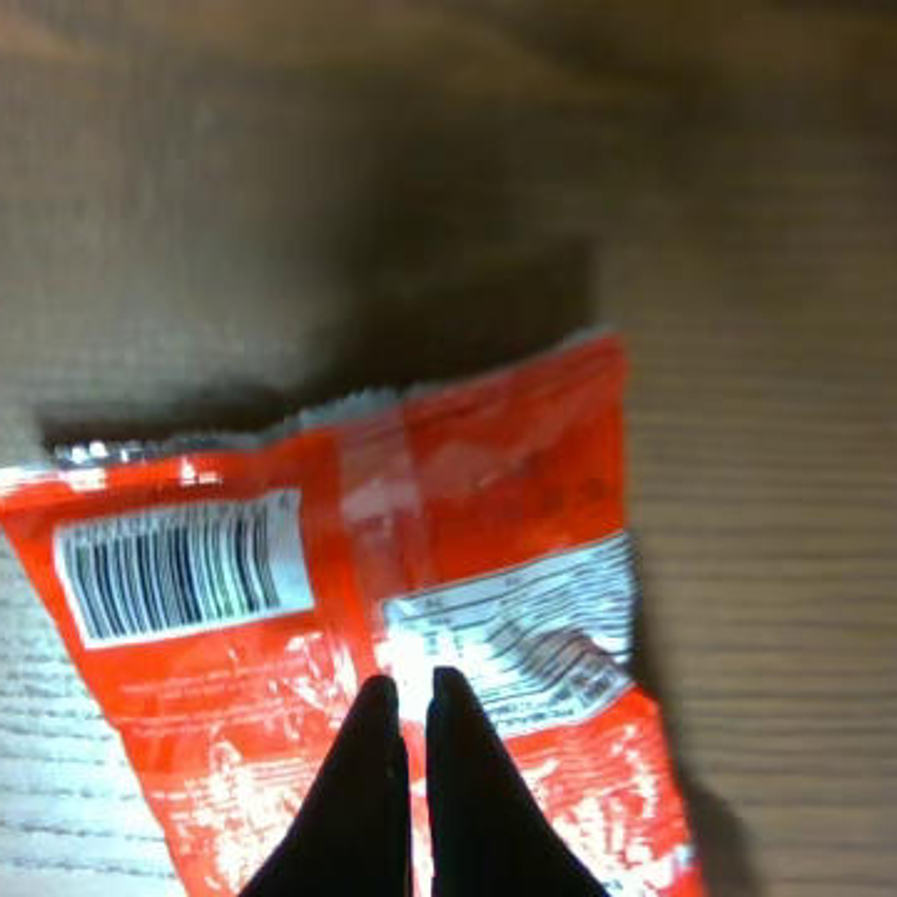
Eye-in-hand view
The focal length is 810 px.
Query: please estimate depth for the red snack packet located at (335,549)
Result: about 5.0 inches
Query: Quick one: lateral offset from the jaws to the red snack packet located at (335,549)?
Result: left by 0.4 inches
